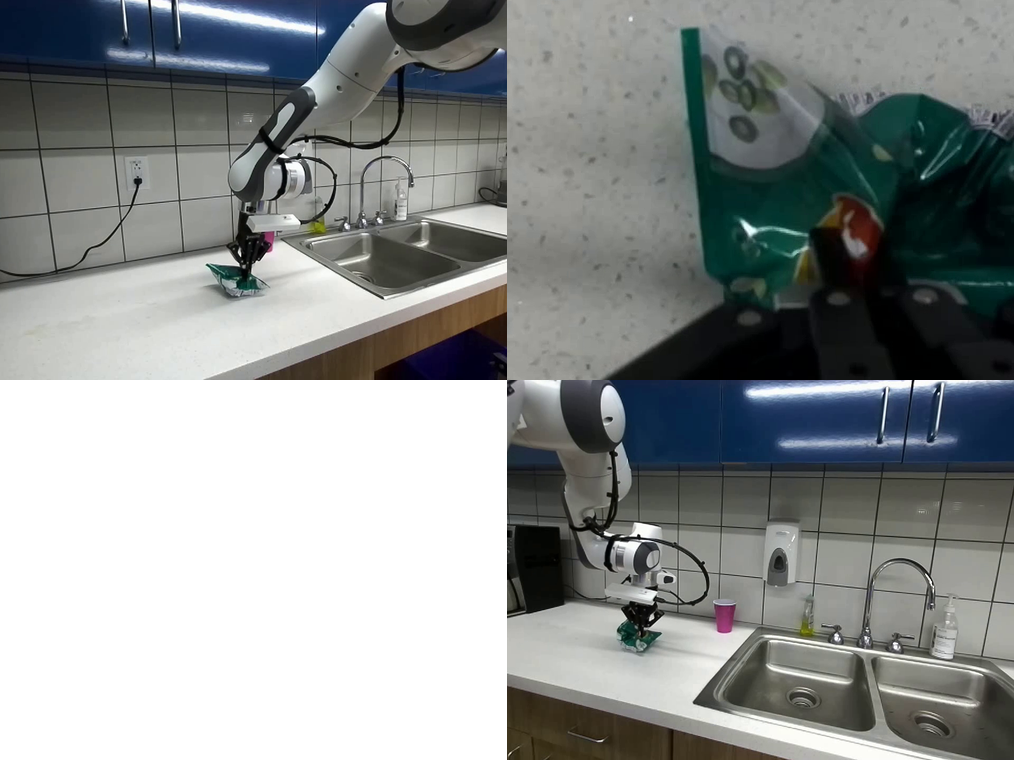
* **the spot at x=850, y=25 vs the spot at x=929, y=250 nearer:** The spot at x=929, y=250
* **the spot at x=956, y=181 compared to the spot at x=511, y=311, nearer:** The spot at x=956, y=181
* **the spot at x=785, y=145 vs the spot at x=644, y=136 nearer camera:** The spot at x=785, y=145
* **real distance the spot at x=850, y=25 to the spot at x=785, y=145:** 56 mm
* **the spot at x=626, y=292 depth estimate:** 216 mm
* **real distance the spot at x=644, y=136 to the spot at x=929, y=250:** 91 mm
